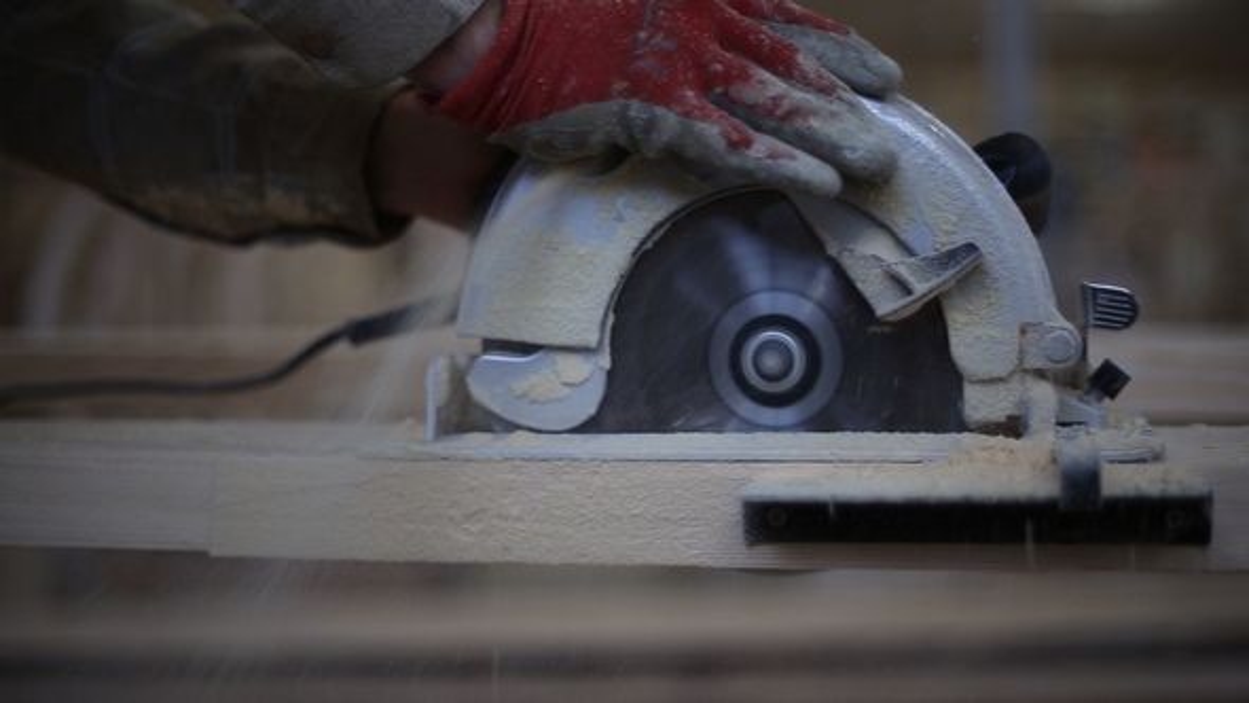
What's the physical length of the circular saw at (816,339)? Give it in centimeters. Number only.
30.7
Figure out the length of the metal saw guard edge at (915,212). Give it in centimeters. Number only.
22.9
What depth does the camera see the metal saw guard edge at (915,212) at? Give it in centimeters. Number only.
75.8
